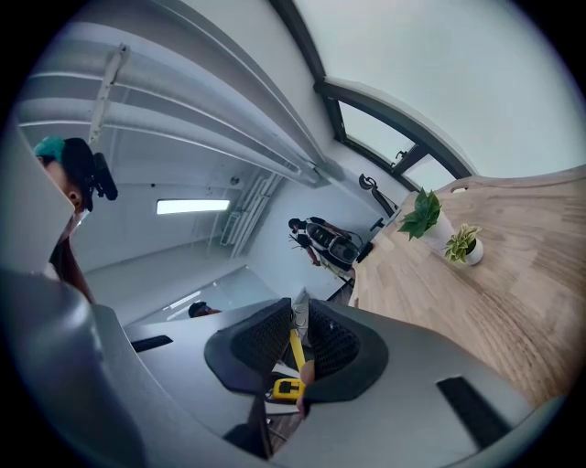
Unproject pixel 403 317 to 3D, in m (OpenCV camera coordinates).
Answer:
(0.284, 0.232, 0.289)

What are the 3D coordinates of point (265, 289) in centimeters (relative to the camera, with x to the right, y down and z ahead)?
(-94.7, 157.5, 363.5)

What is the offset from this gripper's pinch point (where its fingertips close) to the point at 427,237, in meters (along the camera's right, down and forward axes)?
(0.372, -0.041, 0.205)

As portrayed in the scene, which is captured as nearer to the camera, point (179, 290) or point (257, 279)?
point (179, 290)

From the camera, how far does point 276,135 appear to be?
3.763 ft

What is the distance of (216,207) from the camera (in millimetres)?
2194

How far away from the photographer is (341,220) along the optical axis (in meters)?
2.860

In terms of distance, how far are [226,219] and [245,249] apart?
1.093m

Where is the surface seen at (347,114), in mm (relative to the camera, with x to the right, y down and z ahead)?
(444, -1091, 1005)

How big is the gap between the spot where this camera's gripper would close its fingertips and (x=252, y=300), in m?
3.615

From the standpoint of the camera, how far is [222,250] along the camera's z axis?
364.4 cm

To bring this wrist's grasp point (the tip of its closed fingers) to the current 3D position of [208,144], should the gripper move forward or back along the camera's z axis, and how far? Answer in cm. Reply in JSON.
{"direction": "forward", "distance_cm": 63.6}

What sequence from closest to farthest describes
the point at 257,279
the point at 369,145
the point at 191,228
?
the point at 369,145, the point at 191,228, the point at 257,279

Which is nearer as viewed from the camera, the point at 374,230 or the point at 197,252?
the point at 374,230

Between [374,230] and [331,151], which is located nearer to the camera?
[331,151]

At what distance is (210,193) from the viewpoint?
2.430 metres

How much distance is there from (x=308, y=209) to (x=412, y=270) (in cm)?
280.0

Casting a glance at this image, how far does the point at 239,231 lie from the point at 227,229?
0.314 metres

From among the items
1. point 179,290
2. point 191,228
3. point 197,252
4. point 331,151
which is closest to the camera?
point 331,151

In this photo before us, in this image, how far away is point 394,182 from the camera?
147.2 centimetres

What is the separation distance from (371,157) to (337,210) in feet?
4.810

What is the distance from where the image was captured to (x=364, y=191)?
2.240 m

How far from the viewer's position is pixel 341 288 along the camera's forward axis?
312.7 centimetres

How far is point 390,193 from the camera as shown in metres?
1.507

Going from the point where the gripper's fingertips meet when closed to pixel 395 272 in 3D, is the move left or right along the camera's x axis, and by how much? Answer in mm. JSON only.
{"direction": "right", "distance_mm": 401}

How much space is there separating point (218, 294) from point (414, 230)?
349.8cm

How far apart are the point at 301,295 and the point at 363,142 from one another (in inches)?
135.07
